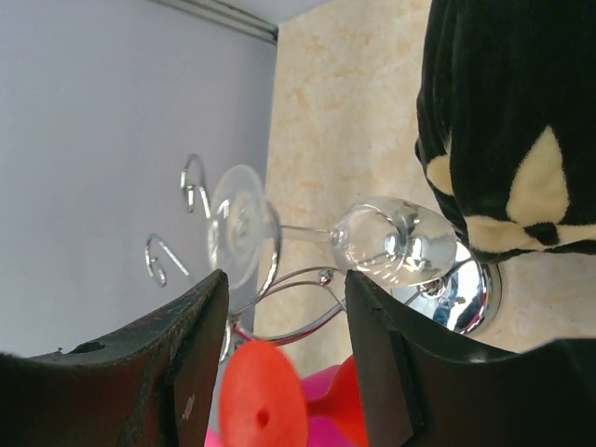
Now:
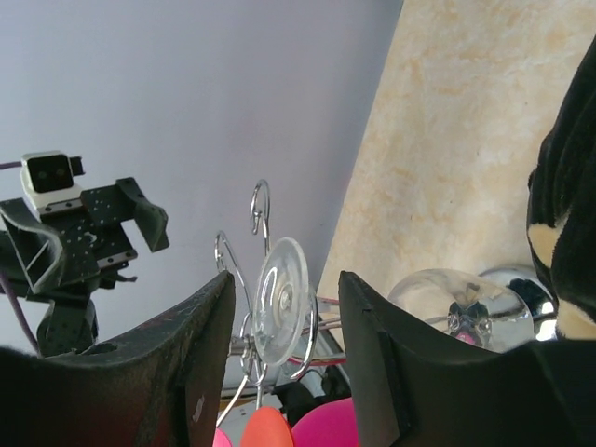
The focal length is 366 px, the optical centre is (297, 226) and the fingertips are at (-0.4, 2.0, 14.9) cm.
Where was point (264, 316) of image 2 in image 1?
[217, 248]
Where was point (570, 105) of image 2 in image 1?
[428, 59]
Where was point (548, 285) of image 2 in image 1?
[454, 214]
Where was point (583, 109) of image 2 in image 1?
[437, 54]
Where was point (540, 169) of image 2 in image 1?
[421, 116]
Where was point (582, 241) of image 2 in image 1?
[466, 150]
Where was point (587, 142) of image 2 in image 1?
[447, 75]
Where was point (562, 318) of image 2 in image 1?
[472, 234]
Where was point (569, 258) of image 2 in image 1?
[461, 167]
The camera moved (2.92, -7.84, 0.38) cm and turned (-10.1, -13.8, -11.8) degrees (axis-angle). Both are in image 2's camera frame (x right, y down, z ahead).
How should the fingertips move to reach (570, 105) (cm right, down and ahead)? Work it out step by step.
In image 1: (428, 59)
Lens distortion: small
Without the rotation = (428, 59) rotated by (10.1, 13.8, 11.8) degrees = (611, -10)
Parallax in y = -10 - 105 = -115 px
Pixels from centre = -10 - 226 = -236 px
Depth = (focal length * move down - pixels from centre * move ahead) / parallax = (366 * (-7.84) - (-236) * 0.38) / (-115) = (-2869.44 - (-89.68)) / (-115) = -2779.76 / (-115) = 24.2 cm
Right of the camera: about 18.3 cm
Down from the camera: about -8.1 cm
From the fingertips = (right, down, depth) - fingertips = (18.3, -8.1, 24.2) - (-0.4, 2.0, 14.9) = (18.7, -10.1, 9.3) cm
Is that point where the fingertips would close? no
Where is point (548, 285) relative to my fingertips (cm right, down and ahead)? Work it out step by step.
In image 1: (454, 214)
Lens distortion: small
Without the rotation = (454, 214) rotated by (10.1, 13.8, 11.8) degrees = (582, 190)
Parallax in y = 190 - 285 = -95 px
Pixels from centre = 190 - 226 = -36 px
Depth = (focal length * move down - pixels from centre * move ahead) / parallax = (366 * (-7.84) - (-36) * 0.38) / (-95) = (-2869.44 - (-13.68)) / (-95) = -2855.76 / (-95) = 30.1 cm
Right of the camera: about 20.9 cm
Down from the camera: about 4.9 cm
From the fingertips = (right, down, depth) - fingertips = (20.9, 4.9, 30.1) - (-0.4, 2.0, 14.9) = (21.3, 2.9, 15.2) cm
Is that point where the fingertips would close? no
